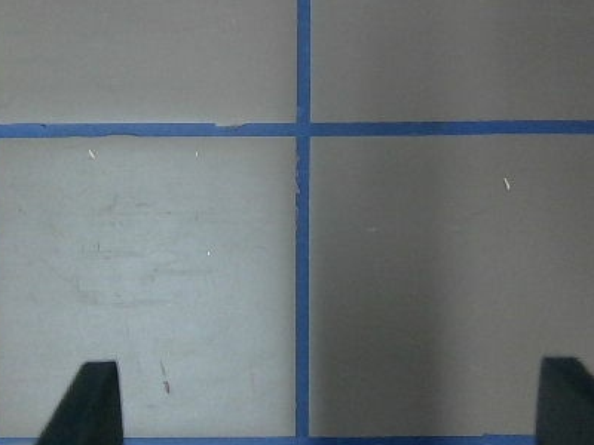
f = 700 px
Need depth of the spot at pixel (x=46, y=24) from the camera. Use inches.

The camera is separated from the spot at pixel (x=46, y=24) by 19.1in.

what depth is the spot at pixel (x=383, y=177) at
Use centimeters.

Seen from the camera, the spot at pixel (x=383, y=177) lies at a depth of 50.5cm.

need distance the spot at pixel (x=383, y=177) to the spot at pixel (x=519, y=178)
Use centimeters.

Measured in 3D, the distance from the spot at pixel (x=383, y=177) to the spot at pixel (x=519, y=178) is 9.8cm.

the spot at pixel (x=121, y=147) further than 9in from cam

Yes

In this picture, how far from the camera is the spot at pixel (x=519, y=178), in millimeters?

The camera is separated from the spot at pixel (x=519, y=178) by 508mm.

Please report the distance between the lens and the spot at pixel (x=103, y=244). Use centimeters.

The range from the camera to the spot at pixel (x=103, y=244) is 50.7cm.

